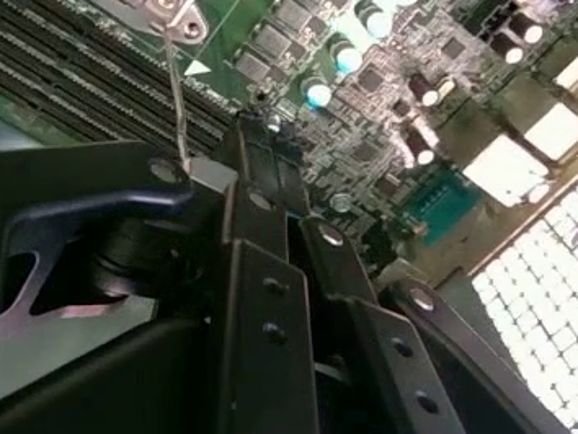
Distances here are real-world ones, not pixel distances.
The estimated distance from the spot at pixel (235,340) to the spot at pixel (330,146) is 159 millimeters.
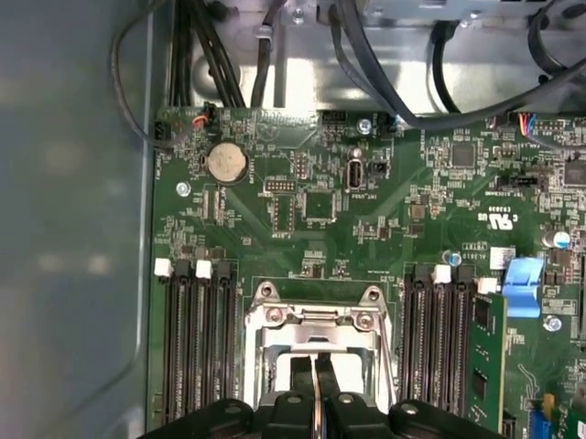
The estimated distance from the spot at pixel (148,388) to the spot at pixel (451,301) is 165 millimeters.
